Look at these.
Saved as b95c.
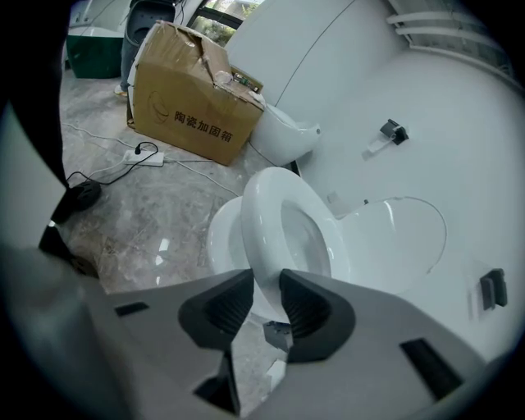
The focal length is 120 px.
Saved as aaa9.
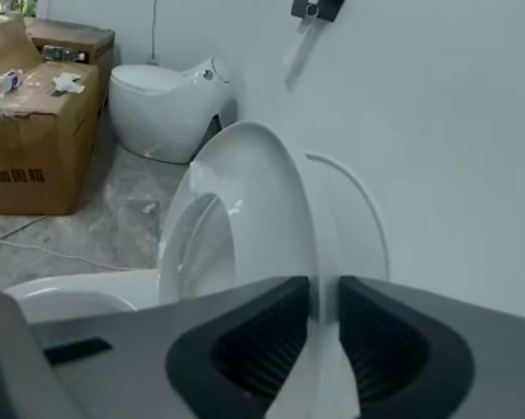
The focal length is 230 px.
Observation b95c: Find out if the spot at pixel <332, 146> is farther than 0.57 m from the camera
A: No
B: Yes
B

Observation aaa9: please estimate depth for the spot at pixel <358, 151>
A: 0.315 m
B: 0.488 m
B

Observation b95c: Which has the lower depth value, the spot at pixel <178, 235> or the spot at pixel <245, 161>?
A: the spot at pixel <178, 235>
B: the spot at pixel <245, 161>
A

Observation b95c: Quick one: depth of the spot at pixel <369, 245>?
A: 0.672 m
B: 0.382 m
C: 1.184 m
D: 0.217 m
B

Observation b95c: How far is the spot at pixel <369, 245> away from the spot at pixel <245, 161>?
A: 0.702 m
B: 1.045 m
B

